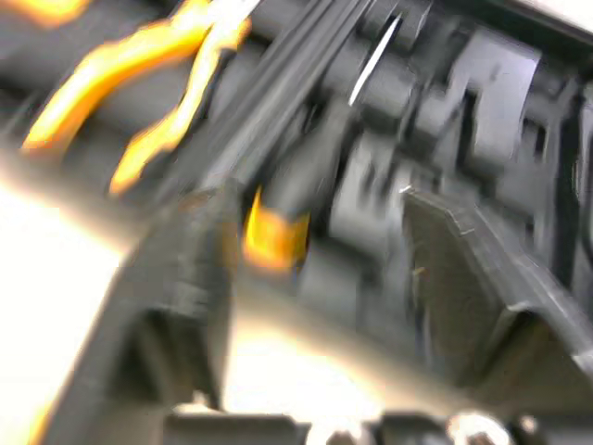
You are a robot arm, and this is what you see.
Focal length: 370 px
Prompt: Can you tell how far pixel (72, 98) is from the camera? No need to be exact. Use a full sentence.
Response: Pixel (72, 98) sits 15 centimetres from the camera.

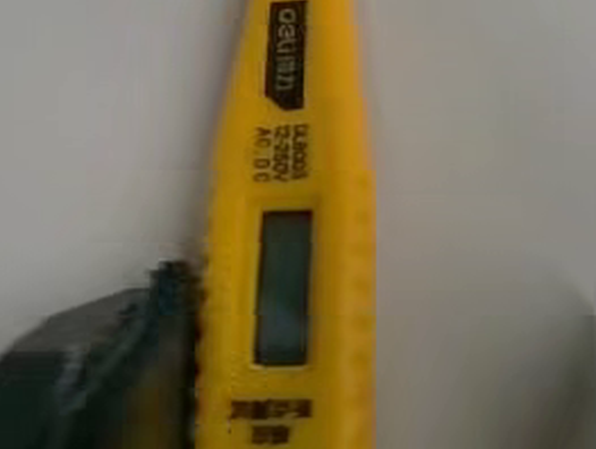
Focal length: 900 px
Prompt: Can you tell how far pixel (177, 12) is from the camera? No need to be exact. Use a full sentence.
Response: Pixel (177, 12) sits 11 centimetres from the camera.

